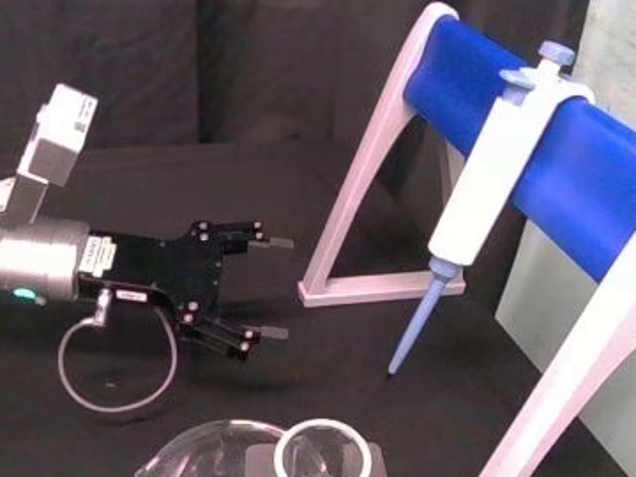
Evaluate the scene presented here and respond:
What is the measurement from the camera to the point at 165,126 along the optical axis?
35.38 inches

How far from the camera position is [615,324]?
34.2 centimetres

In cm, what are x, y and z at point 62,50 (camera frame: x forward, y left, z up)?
(79.9, 30.0, 22.2)

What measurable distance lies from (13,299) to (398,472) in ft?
1.20

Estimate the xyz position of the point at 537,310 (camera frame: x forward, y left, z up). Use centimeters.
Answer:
(106.8, -32.7, -10.7)

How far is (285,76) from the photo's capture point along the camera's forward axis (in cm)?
92.1

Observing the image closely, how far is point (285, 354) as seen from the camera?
59.6cm

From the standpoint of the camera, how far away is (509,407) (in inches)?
22.82

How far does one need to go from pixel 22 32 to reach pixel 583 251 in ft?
2.19

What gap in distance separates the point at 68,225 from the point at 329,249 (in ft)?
0.79

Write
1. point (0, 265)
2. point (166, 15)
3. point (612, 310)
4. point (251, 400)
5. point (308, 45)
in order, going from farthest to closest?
1. point (308, 45)
2. point (166, 15)
3. point (251, 400)
4. point (0, 265)
5. point (612, 310)

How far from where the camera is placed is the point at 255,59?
35.33 inches

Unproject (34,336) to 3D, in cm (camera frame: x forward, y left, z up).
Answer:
(57.0, 24.0, -8.3)

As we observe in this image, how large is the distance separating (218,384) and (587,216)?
12.31 inches

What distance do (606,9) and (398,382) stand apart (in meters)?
0.57

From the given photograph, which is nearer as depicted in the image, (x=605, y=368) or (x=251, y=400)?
(x=605, y=368)

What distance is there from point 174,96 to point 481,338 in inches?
19.18

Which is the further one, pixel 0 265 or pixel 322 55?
pixel 322 55

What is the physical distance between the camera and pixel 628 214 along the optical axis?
1.159ft

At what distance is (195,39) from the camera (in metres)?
0.84

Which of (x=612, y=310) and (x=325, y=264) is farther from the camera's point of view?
(x=325, y=264)

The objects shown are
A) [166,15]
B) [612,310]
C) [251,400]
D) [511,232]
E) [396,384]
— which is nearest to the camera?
[612,310]

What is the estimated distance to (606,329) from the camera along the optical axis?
13.59 inches
